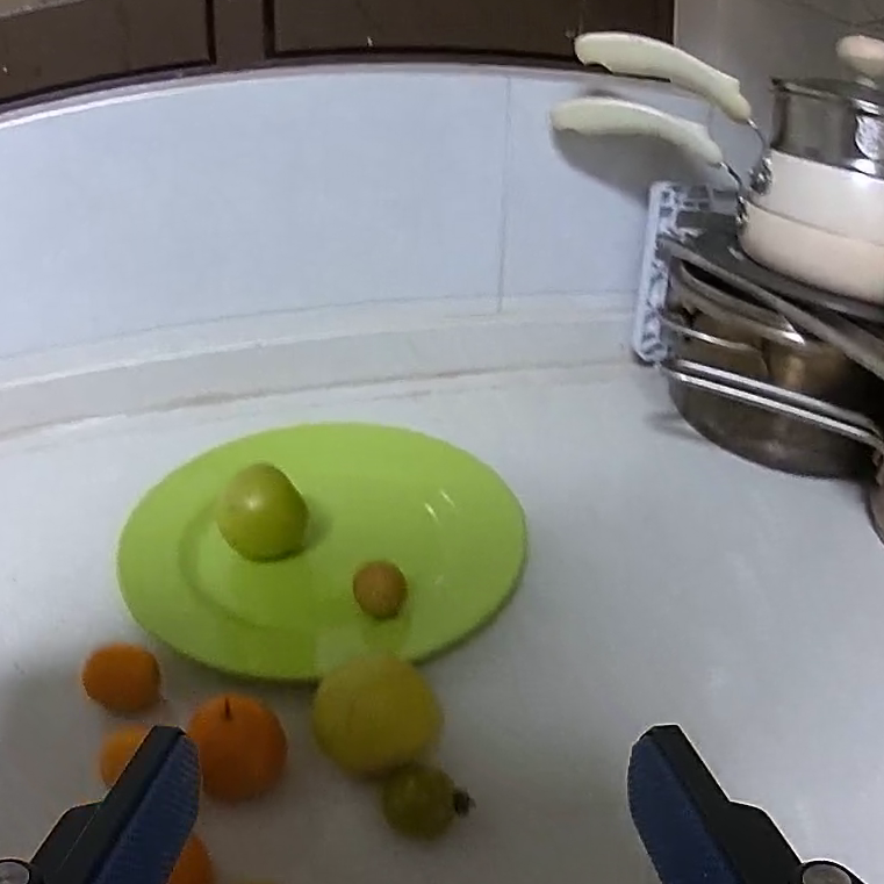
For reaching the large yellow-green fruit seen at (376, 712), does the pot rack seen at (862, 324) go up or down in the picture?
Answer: down
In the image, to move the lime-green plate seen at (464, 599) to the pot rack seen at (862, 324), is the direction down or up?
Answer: up
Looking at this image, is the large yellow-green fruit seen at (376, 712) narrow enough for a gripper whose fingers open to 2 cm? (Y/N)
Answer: N
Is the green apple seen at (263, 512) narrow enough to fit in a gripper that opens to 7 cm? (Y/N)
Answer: Y
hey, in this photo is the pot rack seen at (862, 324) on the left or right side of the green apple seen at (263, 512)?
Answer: right
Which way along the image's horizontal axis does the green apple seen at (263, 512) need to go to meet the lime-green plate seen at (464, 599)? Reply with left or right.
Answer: right
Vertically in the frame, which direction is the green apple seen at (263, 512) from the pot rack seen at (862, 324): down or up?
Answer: down
